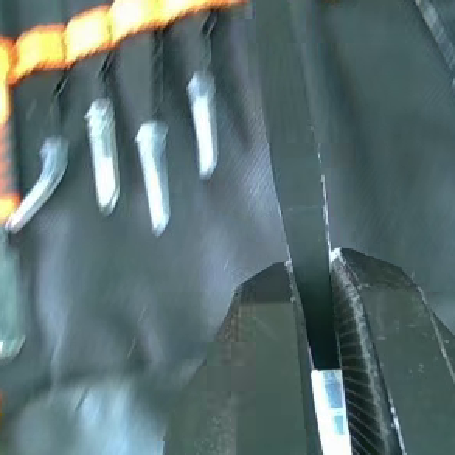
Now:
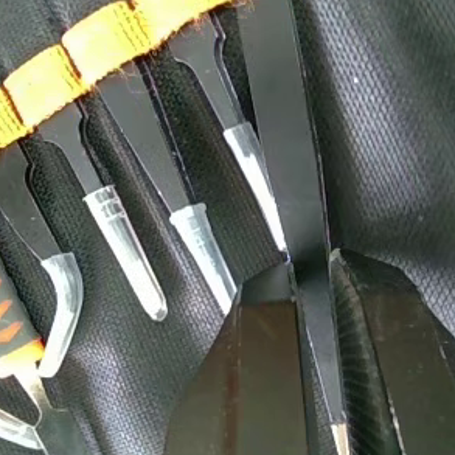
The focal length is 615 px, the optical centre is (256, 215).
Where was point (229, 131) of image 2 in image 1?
[197, 77]
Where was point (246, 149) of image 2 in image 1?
[203, 90]
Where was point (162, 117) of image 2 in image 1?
[159, 61]
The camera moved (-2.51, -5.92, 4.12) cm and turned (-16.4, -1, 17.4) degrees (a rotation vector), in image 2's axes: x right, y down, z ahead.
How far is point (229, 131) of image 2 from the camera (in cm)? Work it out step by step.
Match in image 1: (197, 77)
Lens distortion: small
Corrected for the turn = (197, 77) rotated by (16.4, 1, -17.4) degrees = (131, -97)
Disparity in y = -97 - 131 = -228 px
Pixels from centre = -97 - 215 = -312 px
Depth = (focal length * move down - pixels from centre * move ahead) / disparity = (615 * (-5.92) - (-312) * 4.12) / (-228) = (-3640.8 - (-1285.44)) / (-228) = -2355.36 / (-228) = 10.3 cm
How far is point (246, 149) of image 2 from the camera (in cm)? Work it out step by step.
Match in image 1: (203, 90)
Lens distortion: small
Corrected for the turn = (203, 90) rotated by (16.4, 1, -17.4) degrees = (142, -84)
Disparity in y = -84 - 149 = -233 px
Pixels from centre = -84 - 215 = -299 px
Depth = (focal length * move down - pixels from centre * move ahead) / disparity = (615 * (-5.92) - (-299) * 4.12) / (-233) = (-3640.8 - (-1231.88)) / (-233) = -2408.92 / (-233) = 10.3 cm
